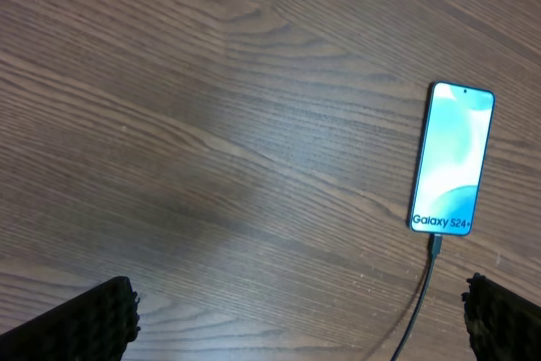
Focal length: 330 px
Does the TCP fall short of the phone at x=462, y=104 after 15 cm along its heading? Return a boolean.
True

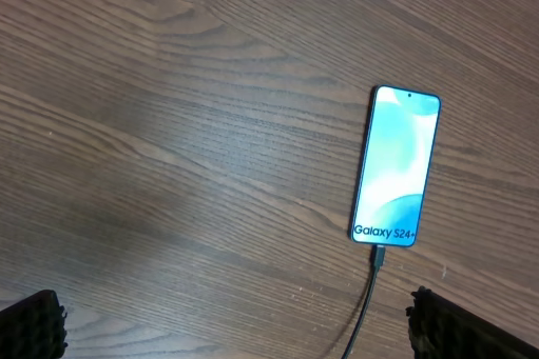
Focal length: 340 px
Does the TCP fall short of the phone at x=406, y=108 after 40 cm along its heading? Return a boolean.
False

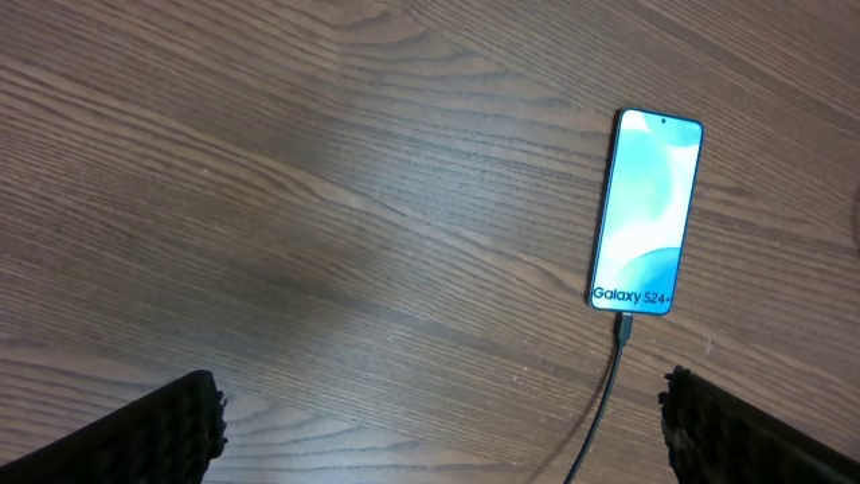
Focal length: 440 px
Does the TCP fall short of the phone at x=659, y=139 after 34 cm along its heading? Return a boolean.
False

